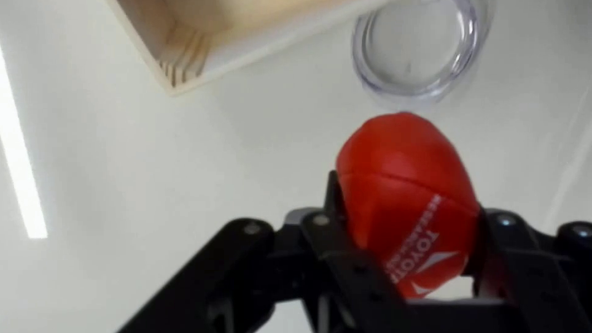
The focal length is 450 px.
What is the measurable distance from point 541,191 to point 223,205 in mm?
250

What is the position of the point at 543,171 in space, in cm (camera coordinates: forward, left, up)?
(34.4, -19.0, -0.4)

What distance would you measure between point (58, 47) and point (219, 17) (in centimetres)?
9.7

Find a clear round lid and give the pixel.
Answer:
(416,40)

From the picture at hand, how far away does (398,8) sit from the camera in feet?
0.865

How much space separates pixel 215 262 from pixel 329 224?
0.034m

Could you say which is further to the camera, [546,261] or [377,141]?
[377,141]

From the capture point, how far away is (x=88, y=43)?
10.37 inches

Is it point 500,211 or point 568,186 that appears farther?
point 568,186

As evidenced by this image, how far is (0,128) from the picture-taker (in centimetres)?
29.2

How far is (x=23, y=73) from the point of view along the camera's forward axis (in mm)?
272

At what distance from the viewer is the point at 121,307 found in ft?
1.307

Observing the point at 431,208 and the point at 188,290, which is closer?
the point at 188,290

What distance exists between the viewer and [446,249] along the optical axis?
135 mm

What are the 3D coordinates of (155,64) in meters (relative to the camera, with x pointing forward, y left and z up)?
(0.209, 0.065, 0.048)

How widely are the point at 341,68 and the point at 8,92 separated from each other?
8.08 inches

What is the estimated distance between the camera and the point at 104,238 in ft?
1.153

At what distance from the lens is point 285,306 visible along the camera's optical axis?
41.5 centimetres
